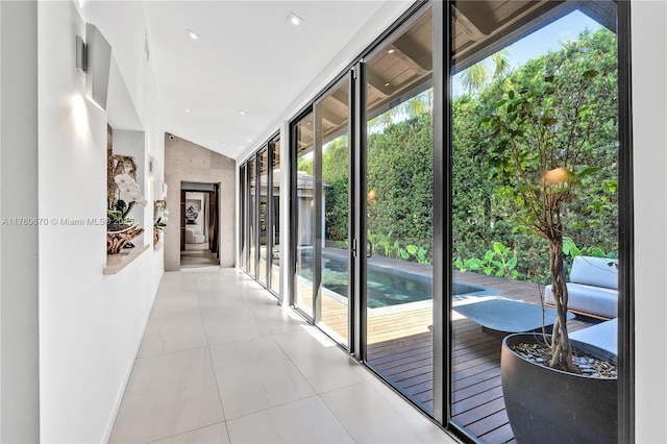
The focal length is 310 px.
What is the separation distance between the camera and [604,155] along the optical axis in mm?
1229

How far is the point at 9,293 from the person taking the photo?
88 cm

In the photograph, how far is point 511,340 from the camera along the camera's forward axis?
5.30ft

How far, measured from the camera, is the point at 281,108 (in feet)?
15.4

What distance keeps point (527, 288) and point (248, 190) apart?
6800 millimetres

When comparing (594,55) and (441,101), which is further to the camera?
(441,101)

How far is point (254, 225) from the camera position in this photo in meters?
6.88

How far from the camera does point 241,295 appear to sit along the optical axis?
5.50m

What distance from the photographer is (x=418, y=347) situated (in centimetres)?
229

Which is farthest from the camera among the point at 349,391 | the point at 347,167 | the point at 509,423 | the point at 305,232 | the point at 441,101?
the point at 305,232

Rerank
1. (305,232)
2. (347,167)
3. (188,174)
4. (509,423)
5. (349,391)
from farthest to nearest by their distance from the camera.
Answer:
(188,174) → (305,232) → (347,167) → (349,391) → (509,423)

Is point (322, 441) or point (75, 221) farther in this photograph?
point (322, 441)

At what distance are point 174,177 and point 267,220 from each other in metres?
3.87

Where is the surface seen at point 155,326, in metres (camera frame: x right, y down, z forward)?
(-2.14, 1.26, 3.79)

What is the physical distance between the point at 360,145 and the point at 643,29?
6.69 ft

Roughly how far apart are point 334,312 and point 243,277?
165 inches

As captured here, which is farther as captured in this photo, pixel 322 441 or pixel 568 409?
pixel 322 441

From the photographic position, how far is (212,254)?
1055 centimetres

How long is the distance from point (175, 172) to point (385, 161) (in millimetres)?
7253

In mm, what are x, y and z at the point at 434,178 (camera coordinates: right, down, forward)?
(651, -280, 2031)

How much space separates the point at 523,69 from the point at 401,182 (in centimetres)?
106

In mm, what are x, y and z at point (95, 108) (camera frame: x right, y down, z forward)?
(-1264, -600, 1666)

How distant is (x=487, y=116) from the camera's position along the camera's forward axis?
68.3 inches
